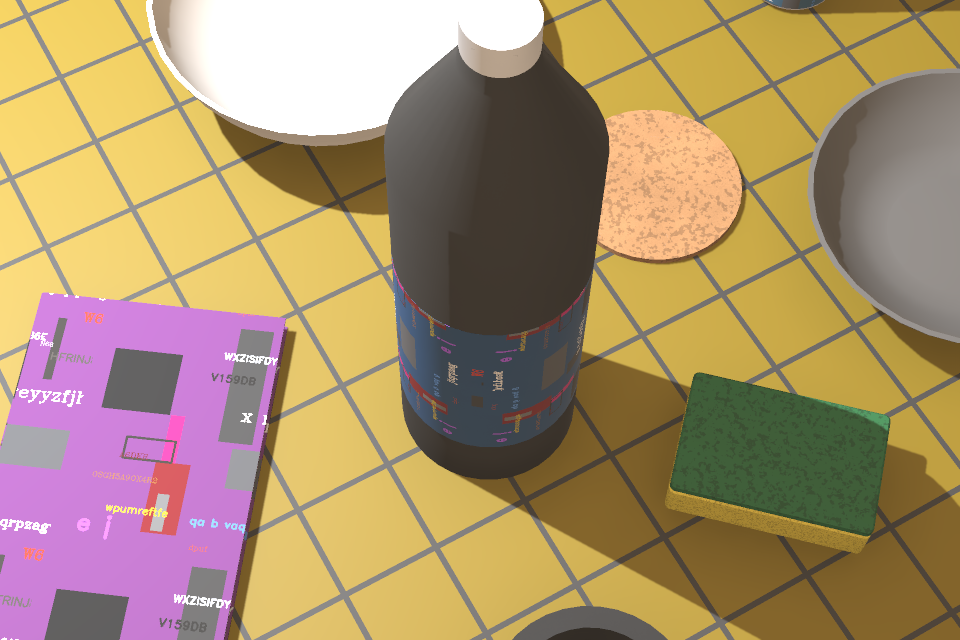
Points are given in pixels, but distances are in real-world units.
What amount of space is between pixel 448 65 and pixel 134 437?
31.4cm

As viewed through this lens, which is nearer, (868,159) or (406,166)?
(406,166)

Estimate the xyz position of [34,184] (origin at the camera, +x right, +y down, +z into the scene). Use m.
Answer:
(-0.244, -0.074, 0.918)

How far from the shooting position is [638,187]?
3.007 feet

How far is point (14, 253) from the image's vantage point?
35.34 inches

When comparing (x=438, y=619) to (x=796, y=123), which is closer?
(x=438, y=619)

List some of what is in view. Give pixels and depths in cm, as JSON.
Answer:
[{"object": "bottle", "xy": [493, 242], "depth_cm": 63.5}]

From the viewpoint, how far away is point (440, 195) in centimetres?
62.9

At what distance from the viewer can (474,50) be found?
58.3 centimetres

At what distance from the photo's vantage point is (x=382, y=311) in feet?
2.897

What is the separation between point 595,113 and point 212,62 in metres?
0.350

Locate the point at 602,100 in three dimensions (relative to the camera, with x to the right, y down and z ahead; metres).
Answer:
(0.069, -0.124, 0.949)

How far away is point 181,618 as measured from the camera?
79.2 centimetres

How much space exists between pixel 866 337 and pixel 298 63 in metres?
0.351

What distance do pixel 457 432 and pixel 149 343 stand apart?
17.7cm

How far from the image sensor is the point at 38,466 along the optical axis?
828 mm

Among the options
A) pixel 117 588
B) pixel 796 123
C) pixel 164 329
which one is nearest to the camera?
pixel 117 588

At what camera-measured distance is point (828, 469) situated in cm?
81.0
